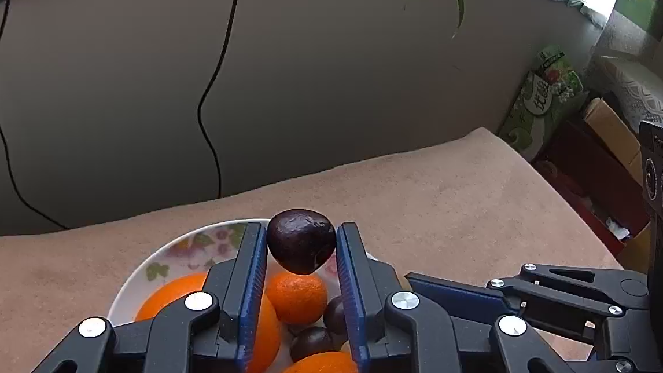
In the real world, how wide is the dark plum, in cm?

2.3

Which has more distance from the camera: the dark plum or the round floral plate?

round floral plate

